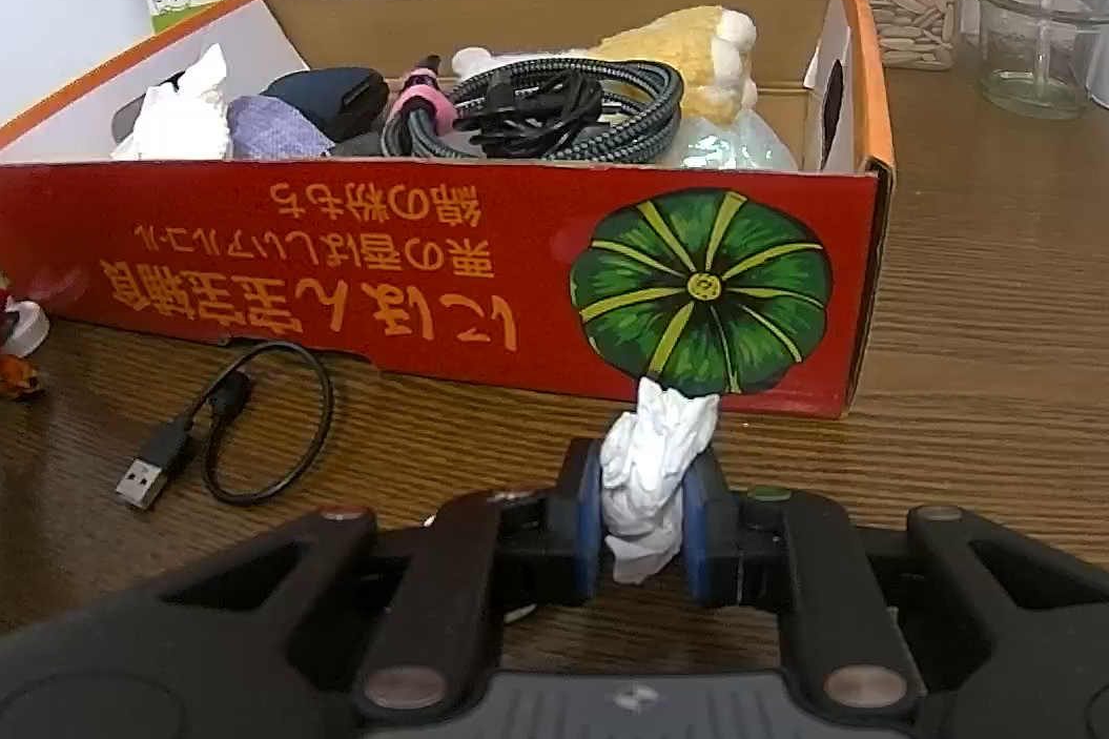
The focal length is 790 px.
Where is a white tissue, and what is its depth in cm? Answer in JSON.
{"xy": [652, 440], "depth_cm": 13.0}
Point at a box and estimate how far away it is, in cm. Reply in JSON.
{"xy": [576, 279], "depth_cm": 17.8}
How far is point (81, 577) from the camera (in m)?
0.151
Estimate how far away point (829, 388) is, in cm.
18.4
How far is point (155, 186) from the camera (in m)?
0.188
